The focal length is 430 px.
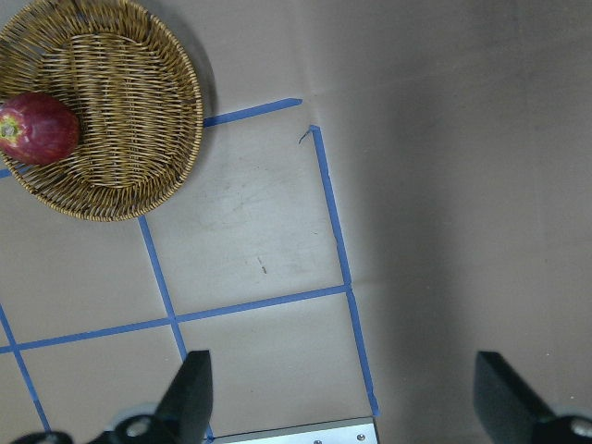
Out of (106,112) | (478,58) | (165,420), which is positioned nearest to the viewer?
(165,420)

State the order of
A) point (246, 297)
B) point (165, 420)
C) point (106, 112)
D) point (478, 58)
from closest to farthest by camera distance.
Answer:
point (165, 420) < point (478, 58) < point (106, 112) < point (246, 297)

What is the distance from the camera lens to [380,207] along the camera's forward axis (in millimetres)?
523

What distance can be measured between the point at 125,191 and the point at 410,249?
1.168 ft

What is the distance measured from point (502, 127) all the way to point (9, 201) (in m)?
0.608

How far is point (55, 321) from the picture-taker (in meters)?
0.590

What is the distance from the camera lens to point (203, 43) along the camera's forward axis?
48.9cm

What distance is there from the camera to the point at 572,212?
0.509m

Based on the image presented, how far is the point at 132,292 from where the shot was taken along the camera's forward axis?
1.876 ft

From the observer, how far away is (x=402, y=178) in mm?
512

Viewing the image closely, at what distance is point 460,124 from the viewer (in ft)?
1.614

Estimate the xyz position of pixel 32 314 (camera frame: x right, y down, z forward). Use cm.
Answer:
(-37.2, 12.7, 58.9)

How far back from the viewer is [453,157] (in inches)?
19.75

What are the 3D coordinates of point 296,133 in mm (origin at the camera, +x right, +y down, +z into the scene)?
(-9, -104, 507)

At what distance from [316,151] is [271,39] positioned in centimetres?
13.4

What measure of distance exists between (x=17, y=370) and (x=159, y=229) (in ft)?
1.020

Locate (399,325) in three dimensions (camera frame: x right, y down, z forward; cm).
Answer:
(12.3, 13.3, 55.8)

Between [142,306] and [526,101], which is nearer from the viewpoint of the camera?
[526,101]

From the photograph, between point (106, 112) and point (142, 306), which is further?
point (142, 306)

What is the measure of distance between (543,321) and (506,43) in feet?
1.113

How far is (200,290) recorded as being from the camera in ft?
1.856

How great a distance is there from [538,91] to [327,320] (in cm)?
36.7

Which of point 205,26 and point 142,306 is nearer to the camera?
point 205,26
